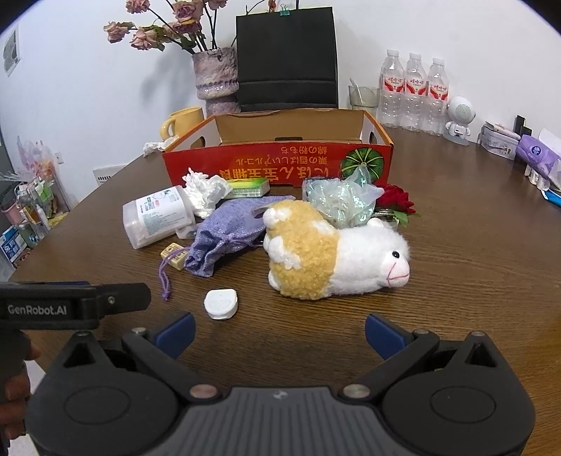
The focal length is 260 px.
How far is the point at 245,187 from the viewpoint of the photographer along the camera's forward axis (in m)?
0.318

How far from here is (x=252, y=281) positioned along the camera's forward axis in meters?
0.242

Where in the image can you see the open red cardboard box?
(281,163)

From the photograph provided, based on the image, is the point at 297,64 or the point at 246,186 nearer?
the point at 246,186

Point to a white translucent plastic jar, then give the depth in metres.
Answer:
[158, 218], 0.275 metres

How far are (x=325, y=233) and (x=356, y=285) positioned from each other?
4.7 centimetres

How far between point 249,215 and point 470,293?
248 mm

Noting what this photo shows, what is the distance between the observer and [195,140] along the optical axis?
0.441 m

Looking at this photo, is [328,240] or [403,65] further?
[403,65]

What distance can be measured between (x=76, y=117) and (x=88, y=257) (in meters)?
1.225

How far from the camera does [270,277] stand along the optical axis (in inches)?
8.37

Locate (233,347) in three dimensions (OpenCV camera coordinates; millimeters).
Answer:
(-37, 73, 193)

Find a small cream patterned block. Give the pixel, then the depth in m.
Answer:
[174, 256], 0.258 m

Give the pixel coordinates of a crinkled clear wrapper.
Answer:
[340,202]

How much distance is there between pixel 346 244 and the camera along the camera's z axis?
194 mm

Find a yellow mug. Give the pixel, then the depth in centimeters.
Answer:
(182, 121), 59.6 centimeters

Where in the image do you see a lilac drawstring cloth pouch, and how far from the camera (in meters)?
[224, 235], 0.237 meters

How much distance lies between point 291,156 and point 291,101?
366 millimetres

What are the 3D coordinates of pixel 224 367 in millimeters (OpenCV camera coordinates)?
(-42, 86, 180)

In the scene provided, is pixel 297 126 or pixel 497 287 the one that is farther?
pixel 297 126

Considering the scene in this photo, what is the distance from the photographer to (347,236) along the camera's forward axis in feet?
0.657

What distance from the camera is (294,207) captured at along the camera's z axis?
0.230 metres

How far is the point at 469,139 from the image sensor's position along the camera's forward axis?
57.4cm
